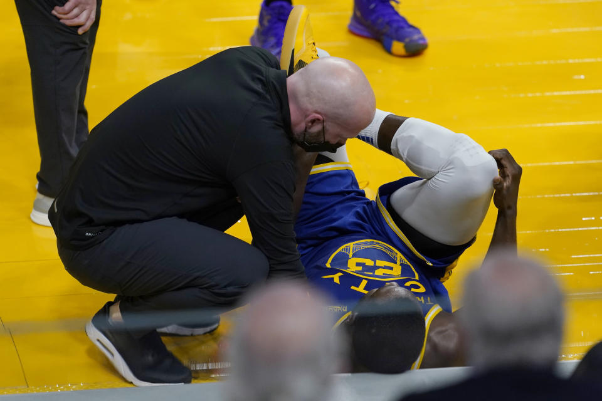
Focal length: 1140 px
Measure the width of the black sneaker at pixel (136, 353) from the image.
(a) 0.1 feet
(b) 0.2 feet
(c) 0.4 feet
c
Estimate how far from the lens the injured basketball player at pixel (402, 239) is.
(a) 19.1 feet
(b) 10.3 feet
b
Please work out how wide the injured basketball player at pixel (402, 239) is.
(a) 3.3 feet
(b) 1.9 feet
b
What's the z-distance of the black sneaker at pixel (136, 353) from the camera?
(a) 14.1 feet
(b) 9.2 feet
b
